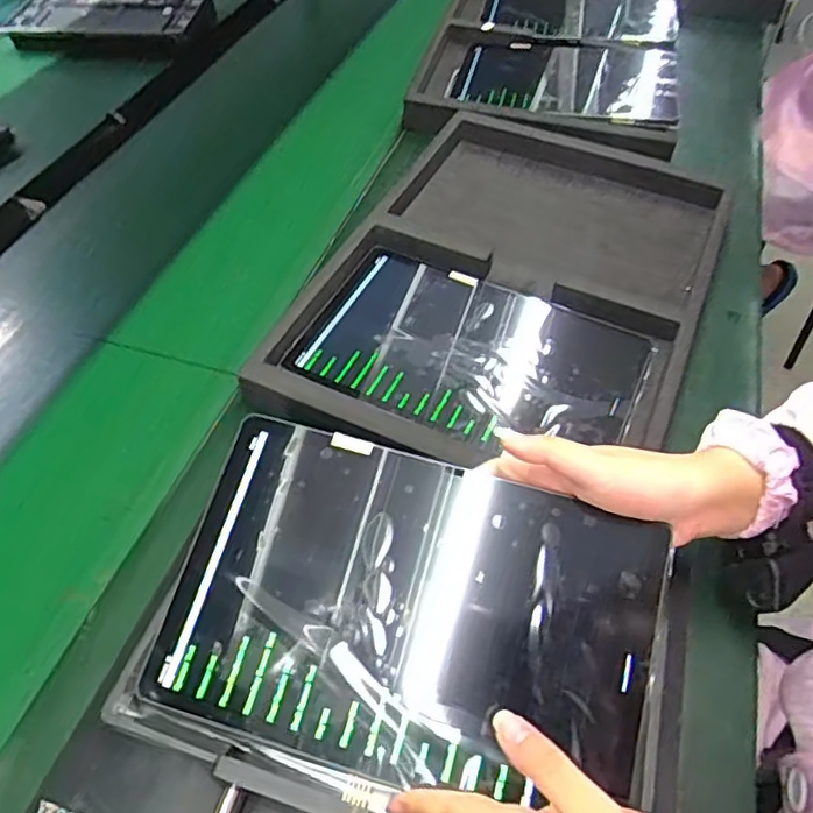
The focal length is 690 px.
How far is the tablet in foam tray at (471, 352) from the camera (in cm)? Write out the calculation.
Opposite edges: (328, 307), (632, 417)
Physical size ≈ 25.8 cm
Size in the image = √((632 - 328)² + (417 - 307)²) = 323 px
Depth = focal length × physical size / size in the image = 690 × 25.8 / 323 = 55.1 cm
